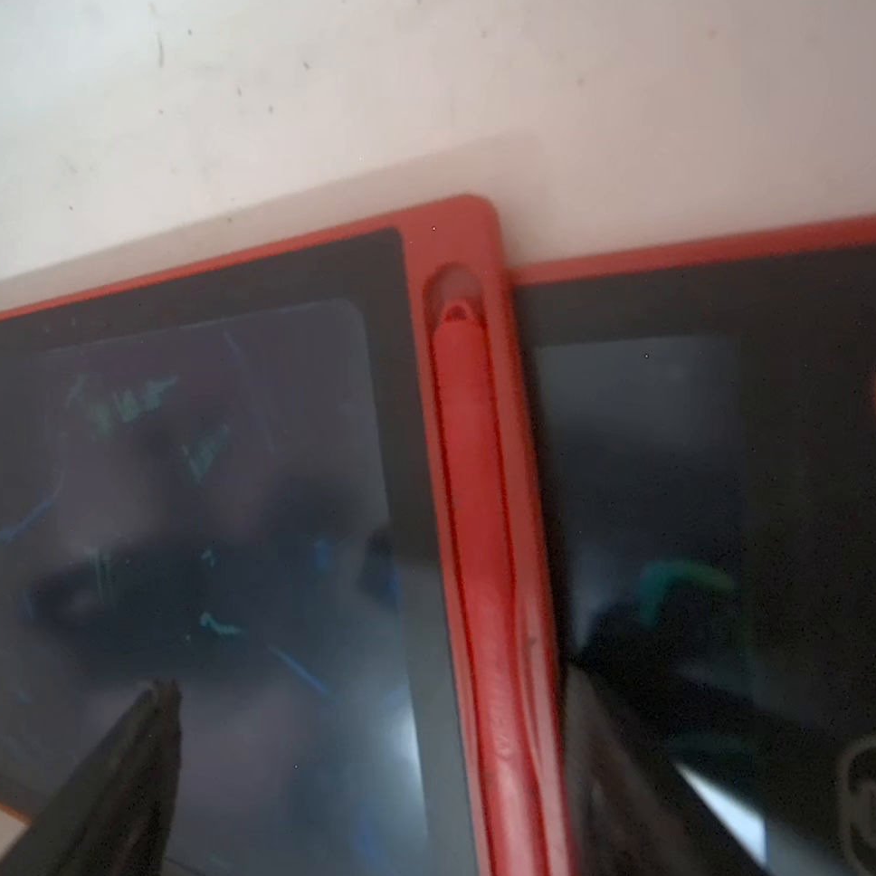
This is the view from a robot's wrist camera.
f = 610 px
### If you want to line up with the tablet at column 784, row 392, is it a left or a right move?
right

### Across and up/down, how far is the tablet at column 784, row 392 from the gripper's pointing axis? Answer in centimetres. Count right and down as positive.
[5.4, -5.0]

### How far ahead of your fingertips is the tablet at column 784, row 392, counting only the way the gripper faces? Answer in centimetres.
0.8

